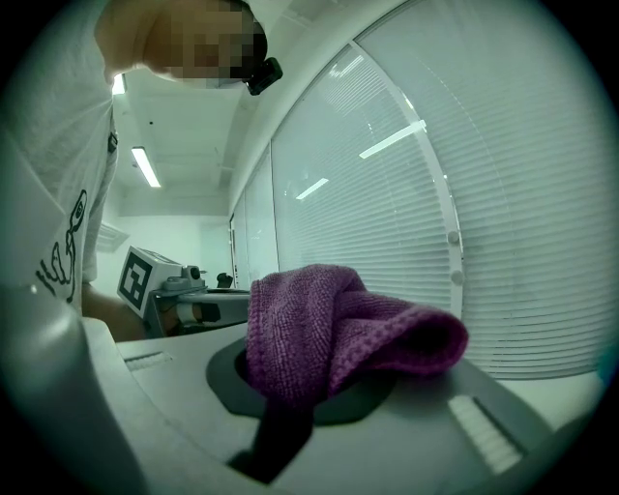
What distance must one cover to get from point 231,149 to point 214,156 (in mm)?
435

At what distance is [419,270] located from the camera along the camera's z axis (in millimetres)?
403

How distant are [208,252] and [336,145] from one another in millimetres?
4233

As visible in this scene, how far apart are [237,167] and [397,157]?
310.9 cm

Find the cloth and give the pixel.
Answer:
(338, 329)

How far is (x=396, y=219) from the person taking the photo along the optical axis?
0.46 metres

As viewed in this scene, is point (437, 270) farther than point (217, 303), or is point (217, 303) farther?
point (437, 270)

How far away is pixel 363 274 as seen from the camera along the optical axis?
23.12 inches

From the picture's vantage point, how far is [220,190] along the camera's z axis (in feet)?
12.84

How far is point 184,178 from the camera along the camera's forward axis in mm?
2940

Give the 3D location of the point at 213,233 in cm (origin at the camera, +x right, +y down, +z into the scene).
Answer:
(-272.8, -29.4, 373.5)

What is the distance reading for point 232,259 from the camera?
3.81 metres

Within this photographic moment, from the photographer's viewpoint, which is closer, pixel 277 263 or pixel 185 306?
pixel 185 306

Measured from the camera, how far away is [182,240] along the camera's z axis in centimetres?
331.7

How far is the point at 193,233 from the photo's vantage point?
3.49 m

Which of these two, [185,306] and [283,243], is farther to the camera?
[283,243]

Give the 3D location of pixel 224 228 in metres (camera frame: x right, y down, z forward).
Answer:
(-2.437, -0.440, 3.889)

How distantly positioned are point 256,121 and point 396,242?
2354 mm
